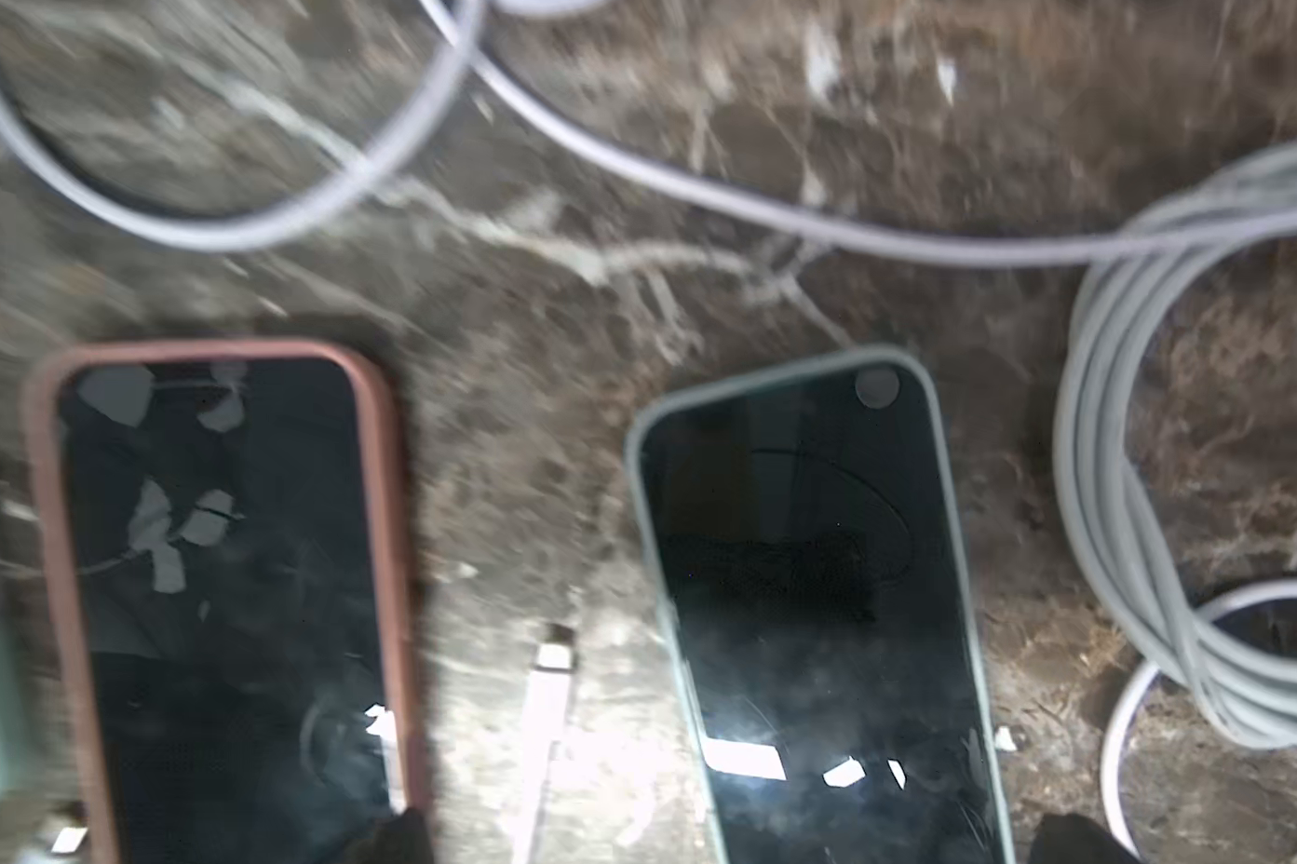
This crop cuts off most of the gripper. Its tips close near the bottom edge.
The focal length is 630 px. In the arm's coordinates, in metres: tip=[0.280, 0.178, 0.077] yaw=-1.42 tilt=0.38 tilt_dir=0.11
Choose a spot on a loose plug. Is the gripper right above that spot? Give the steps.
Loose plug: at (549, 673)
Going straight down, the gripper lands at: (721, 684)
Gap right in the picture ≈ -0.043 m
Gap up in the picture ≈ -0.001 m
Picture right, in the arm's axes = (cos(yaw), sin(yaw)) = (cos(-1.42), sin(-1.42)) = (0.150, -0.989)
Picture up, in the arm's axes = (-sin(yaw), cos(yaw)) = (0.989, 0.150)
Move = gap right · picture right + gap up · picture up = -0.043 · (0.150, -0.989) + (-0.001) · (0.989, 0.150) = (-0.007, 0.042) m
Goal = tip + move = (0.280, 0.178) + (-0.007, 0.042) = (0.273, 0.220) m
Length of the move = √((-0.007)² + 0.042²) = 0.043 m
Lined up (within 0.02 m)? 0.043 ≥ 0.02, so no
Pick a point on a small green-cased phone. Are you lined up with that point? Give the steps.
Small green-cased phone: at (823, 661)
Going straight down, the gripper lands at: (721, 684)
Gap right in the picture ≈ 0.024 m
Gap up in the picture ≈ 0.004 m
Picture right, in the arm's axes = (cos(yaw), sin(yaw)) = (cos(-1.42), sin(-1.42)) = (0.150, -0.989)
Picture up, in the arm's axes = (-sin(yaw), cos(yaw)) = (0.989, 0.150)
Move = gap right · picture right + gap up · picture up = 0.024 · (0.150, -0.989) + 0.004 · (0.989, 0.150) = (0.008, -0.023) m
Goal = tip + move = (0.280, 0.178) + (0.008, -0.023) = (0.288, 0.155) m
Length of the move = √(0.008² + (-0.023)²) = 0.024 m
Lined up (within 0.02 m)? 0.024 ≥ 0.02, so no
